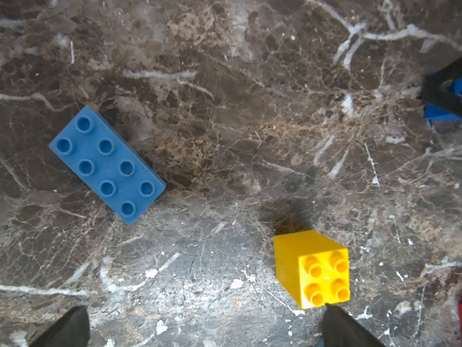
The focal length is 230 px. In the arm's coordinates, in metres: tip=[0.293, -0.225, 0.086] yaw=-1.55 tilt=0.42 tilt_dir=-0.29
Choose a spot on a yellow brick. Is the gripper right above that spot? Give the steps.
Yellow brick: pixel (311, 259)
Spot straight below the gripper: (190, 254)
Error right in the picture: about 0.069 m
Error up in the picture: about 0.007 m, ignoring height (the point only appears below the landing spot because of the viewpoint)
Picture right, in the arm's axes = (cos(yaw), sin(yaw)) = (cos(-1.55), sin(-1.55)) = (0.021, -1.000)
Picture up, in the arm's axes = (-sin(yaw), cos(yaw)) = (1.000, 0.021)
Move = error right * picture right + error up * picture up = 0.069 * (0.021, -1.000) + 0.007 * (1.000, 0.021) = (0.008, -0.069) m
Goal = tip + move = (0.293, -0.225) + (0.008, -0.069) = (0.301, -0.294) m
Distance to move = sqrt(0.008^2 + (-0.069)^2) = 0.069 m
Lined up (within 0.02 m)? 0.069 >= 0.02, so no
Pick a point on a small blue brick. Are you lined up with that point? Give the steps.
Small blue brick: pixel (89, 145)
Spot straight below the gripper: (190, 254)
Error right in the picture: about -0.060 m
Error up in the picture: about 0.070 m
Picture right, in the arm's axes = (cos(yaw), sin(yaw)) = (cos(-1.55), sin(-1.55)) = (0.021, -1.000)
Picture up, in the arm's axes = (-sin(yaw), cos(yaw)) = (1.000, 0.021)
Move = error right * picture right + error up * picture up = -0.060 * (0.021, -1.000) + 0.070 * (1.000, 0.021) = (0.069, 0.061) m
Goal = tip + move = (0.293, -0.225) + (0.069, 0.061) = (0.362, -0.164) m
Distance to move = sqrt(0.069^2 + 0.061^2) = 0.092 m
Lined up (within 0.02 m)? 0.092 >= 0.02, so no
